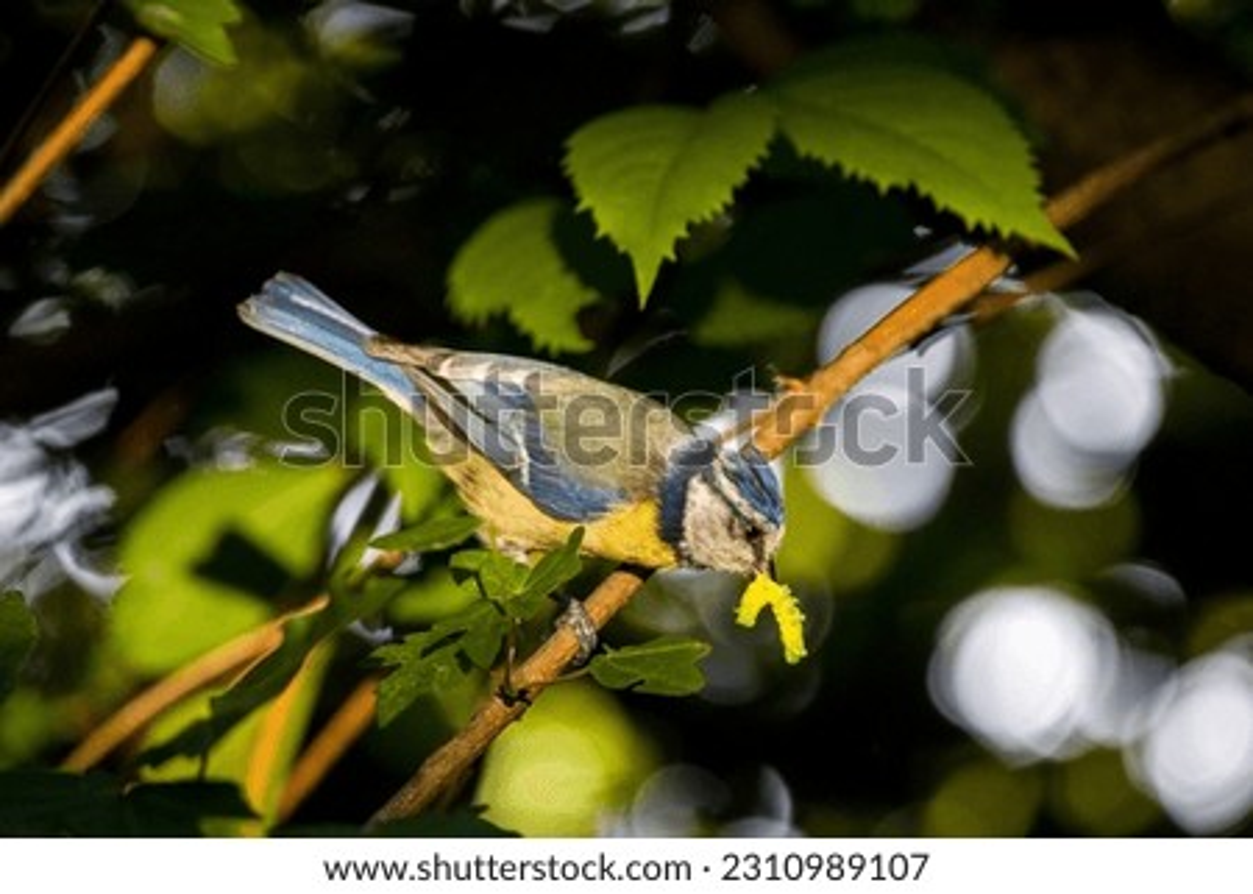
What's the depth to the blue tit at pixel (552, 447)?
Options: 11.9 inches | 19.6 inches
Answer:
19.6 inches
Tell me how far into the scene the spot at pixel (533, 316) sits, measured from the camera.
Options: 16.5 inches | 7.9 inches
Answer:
16.5 inches
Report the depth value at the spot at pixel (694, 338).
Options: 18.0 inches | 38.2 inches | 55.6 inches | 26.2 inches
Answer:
18.0 inches
